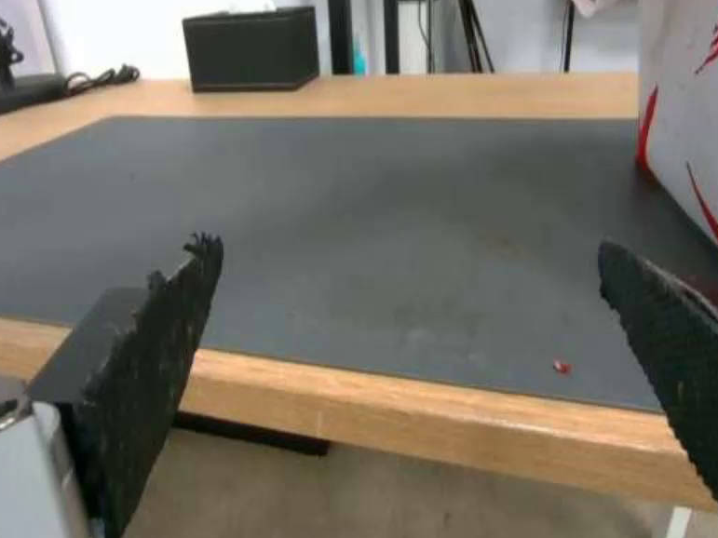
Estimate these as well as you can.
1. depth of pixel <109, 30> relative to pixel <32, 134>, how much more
27.0 cm
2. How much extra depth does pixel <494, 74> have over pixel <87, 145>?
13.3 cm
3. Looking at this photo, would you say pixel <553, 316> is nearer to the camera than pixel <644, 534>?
Yes
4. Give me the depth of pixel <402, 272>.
31.9 cm
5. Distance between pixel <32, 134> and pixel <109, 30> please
35.4 cm
